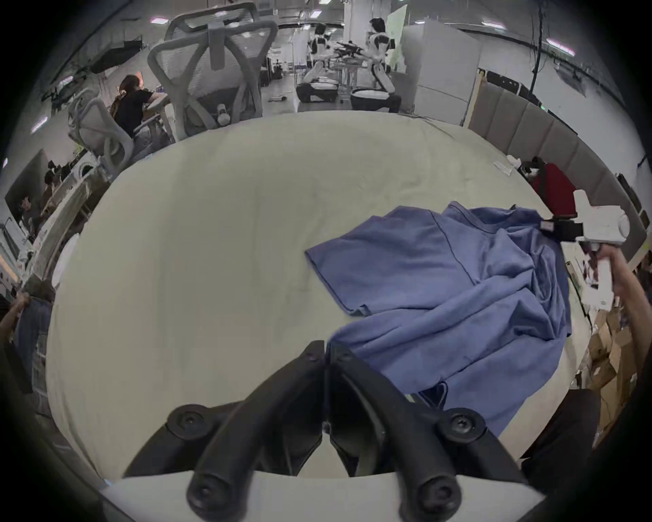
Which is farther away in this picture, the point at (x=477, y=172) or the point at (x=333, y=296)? point at (x=477, y=172)
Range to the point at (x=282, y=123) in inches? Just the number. 22.8
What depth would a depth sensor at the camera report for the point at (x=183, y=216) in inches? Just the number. 11.9
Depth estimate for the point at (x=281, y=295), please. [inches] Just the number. 8.7
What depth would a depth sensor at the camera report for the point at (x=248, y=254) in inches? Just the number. 10.0
